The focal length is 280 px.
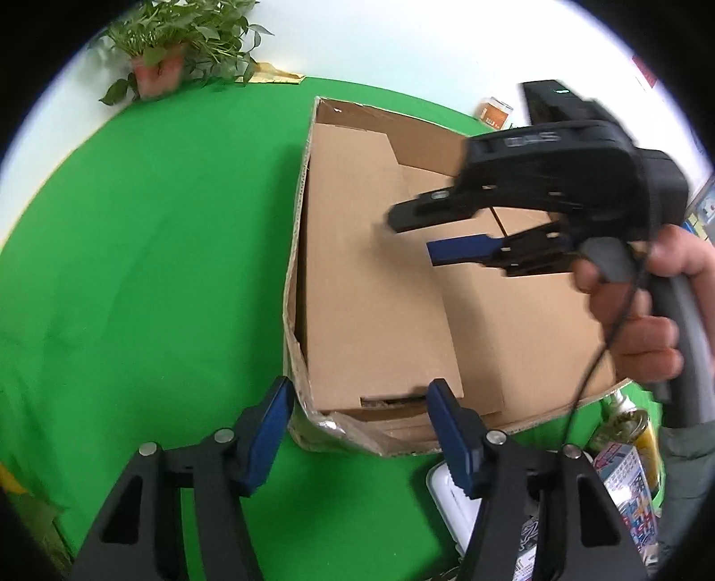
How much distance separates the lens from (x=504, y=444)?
0.227 ft

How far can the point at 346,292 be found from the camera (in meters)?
0.139

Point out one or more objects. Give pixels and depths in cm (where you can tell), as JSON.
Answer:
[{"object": "big carton", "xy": [296, 250]}, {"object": "plant", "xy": [178, 40]}, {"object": "printed packet", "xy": [626, 482]}, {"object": "can", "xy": [634, 429]}, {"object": "green bench", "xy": [156, 267], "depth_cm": 19.1}]

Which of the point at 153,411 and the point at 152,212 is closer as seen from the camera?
the point at 153,411

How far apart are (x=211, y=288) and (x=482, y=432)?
20.4 centimetres

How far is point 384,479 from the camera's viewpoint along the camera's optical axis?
6.29 inches

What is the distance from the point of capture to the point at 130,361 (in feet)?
0.494

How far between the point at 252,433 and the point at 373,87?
2.818 ft

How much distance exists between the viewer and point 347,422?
0.102 meters

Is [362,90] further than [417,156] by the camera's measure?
Yes

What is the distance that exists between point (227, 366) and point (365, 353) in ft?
0.349

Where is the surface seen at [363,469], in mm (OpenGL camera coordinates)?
(4, -106, -160)

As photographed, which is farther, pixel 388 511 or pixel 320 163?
pixel 320 163

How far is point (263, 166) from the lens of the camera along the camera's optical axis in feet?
0.942

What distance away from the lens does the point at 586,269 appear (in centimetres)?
10.2

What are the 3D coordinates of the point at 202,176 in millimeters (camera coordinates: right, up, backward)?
(-182, 155, -258)

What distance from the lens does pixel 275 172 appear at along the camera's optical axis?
28.4 cm

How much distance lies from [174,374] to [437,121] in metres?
0.713
